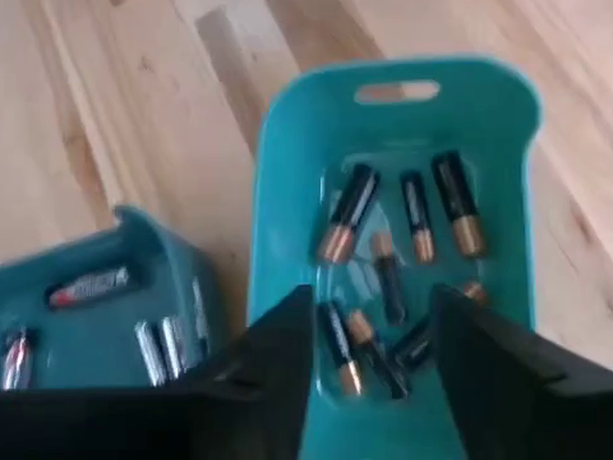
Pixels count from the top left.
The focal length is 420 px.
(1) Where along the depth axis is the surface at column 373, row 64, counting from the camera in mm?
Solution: ~156 millimeters.
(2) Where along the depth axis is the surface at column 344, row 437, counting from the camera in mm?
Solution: ~184 millimeters.
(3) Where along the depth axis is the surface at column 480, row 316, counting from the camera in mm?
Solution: ~82 millimeters.
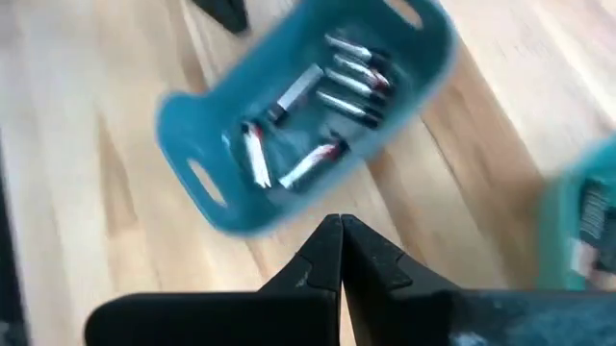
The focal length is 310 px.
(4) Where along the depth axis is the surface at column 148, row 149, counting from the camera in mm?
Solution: ~257 millimeters.
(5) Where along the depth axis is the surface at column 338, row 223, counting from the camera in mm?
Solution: ~95 millimeters.
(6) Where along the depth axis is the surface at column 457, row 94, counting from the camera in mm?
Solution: ~196 millimeters.
